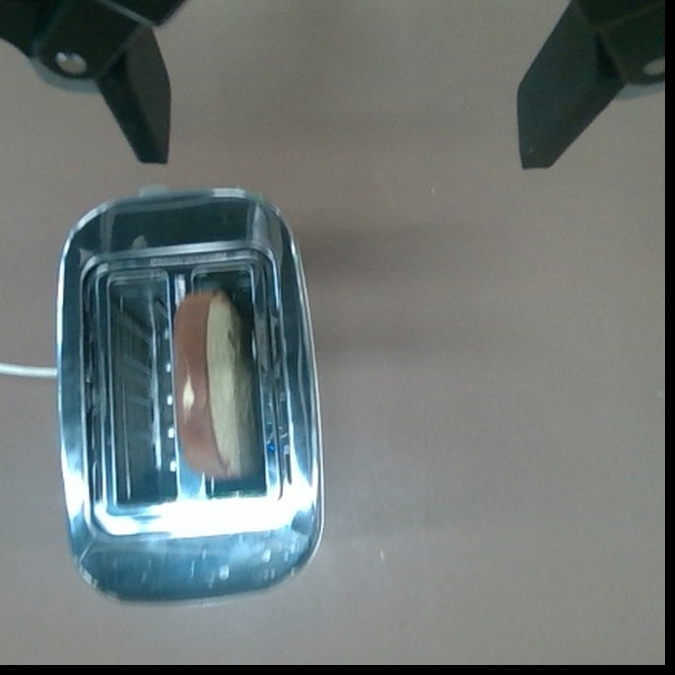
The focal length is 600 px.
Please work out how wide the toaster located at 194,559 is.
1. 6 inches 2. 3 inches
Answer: 1
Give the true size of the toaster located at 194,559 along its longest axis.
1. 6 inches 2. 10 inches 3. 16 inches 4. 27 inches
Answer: 2
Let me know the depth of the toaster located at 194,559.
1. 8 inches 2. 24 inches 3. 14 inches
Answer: 3
